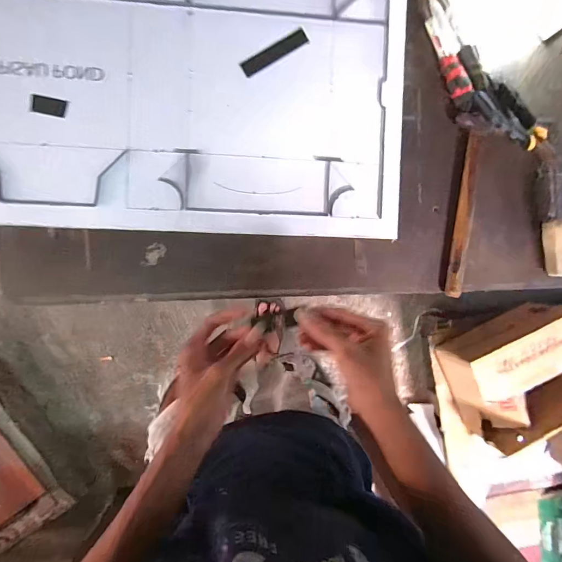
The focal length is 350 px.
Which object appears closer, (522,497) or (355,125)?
(355,125)

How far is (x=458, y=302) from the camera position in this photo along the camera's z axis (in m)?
1.452

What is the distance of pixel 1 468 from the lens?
114.9cm

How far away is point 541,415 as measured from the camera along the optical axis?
110.0cm

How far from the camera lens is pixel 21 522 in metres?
1.143

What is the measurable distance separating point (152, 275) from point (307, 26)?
417 mm

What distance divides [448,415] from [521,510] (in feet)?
1.551

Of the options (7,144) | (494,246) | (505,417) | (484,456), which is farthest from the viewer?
(484,456)

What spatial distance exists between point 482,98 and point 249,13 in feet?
1.169

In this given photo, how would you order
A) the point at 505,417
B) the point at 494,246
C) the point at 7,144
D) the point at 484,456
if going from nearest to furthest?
the point at 7,144 < the point at 494,246 < the point at 505,417 < the point at 484,456

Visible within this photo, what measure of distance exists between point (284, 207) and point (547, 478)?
147.5 cm

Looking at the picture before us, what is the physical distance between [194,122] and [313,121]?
16.8 cm

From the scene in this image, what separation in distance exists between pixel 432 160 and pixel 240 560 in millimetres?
544

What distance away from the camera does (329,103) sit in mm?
497

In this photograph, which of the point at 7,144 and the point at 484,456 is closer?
the point at 7,144

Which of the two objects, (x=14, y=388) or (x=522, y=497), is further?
(x=522, y=497)

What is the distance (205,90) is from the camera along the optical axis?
18.88 inches

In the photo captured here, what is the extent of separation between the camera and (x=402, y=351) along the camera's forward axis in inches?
54.32

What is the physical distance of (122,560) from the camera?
1.037 ft

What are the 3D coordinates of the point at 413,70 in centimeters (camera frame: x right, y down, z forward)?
(19.9, -31.7, 51.6)

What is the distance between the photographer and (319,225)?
0.509 metres

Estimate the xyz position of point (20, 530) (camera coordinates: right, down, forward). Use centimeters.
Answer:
(-81.5, 77.7, 114.7)

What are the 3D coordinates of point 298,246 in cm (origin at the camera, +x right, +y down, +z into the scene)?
(2.8, -5.5, 53.8)
